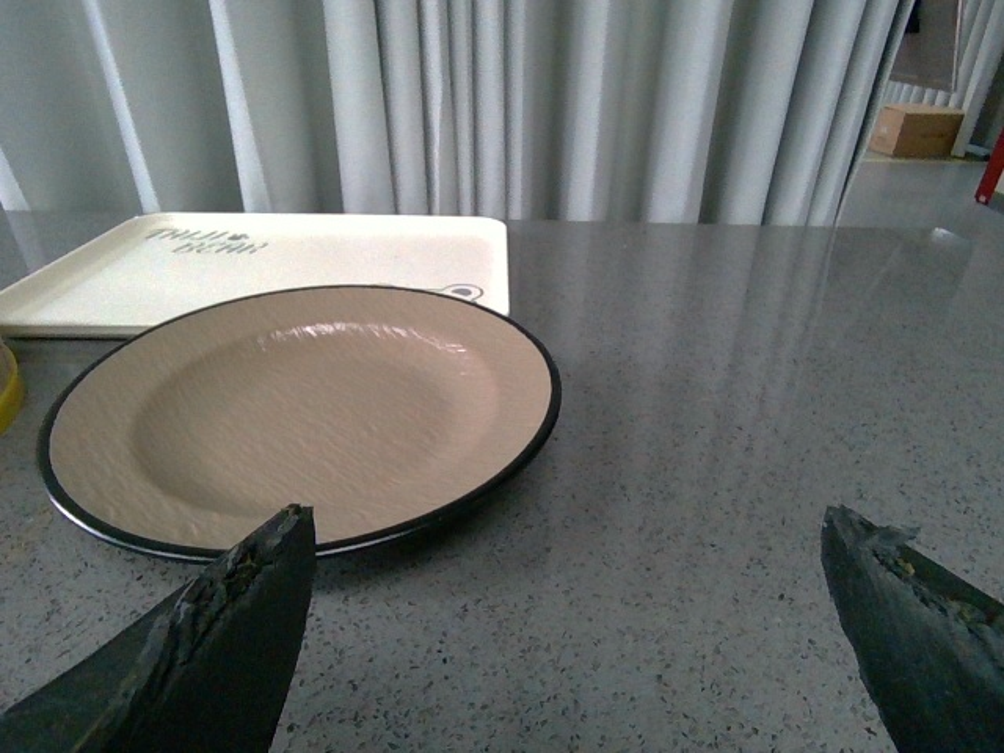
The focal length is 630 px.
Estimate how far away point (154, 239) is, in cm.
62.4
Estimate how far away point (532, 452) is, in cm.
24.9
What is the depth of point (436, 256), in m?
0.584
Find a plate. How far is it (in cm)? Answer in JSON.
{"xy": [374, 407], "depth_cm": 32.5}
